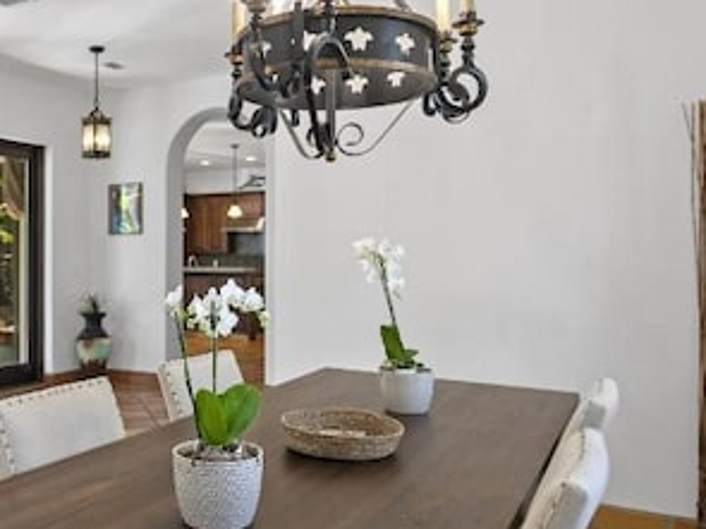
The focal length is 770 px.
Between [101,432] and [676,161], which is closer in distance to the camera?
[101,432]

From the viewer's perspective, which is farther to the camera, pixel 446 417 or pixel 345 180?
pixel 345 180

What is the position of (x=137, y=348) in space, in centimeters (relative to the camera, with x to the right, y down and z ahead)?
(-204, 80, 711)

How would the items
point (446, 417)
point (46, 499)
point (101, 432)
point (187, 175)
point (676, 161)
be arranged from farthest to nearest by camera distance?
1. point (187, 175)
2. point (676, 161)
3. point (446, 417)
4. point (101, 432)
5. point (46, 499)

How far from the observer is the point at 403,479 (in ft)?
5.95

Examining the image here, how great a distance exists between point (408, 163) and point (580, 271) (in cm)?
96

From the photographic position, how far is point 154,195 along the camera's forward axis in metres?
7.06

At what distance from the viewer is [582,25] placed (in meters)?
3.74

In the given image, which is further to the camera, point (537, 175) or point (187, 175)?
point (187, 175)

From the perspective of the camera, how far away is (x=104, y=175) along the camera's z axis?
726 cm

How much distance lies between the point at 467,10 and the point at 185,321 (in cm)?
112

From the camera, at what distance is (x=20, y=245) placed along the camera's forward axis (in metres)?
6.64

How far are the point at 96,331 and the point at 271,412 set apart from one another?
16.4 ft

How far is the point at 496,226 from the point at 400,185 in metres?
0.52

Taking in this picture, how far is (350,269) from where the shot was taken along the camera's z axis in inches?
165

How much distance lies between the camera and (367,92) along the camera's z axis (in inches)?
90.9

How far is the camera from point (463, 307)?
3.95 meters

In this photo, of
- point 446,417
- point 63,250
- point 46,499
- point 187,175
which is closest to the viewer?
point 46,499

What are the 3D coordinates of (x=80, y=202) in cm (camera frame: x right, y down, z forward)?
(-263, -60, 712)

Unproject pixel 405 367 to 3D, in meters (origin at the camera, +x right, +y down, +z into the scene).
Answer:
(0.15, 0.32, 2.50)

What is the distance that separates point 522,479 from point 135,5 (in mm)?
3971

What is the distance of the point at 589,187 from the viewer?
12.2ft

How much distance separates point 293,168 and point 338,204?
0.35 m
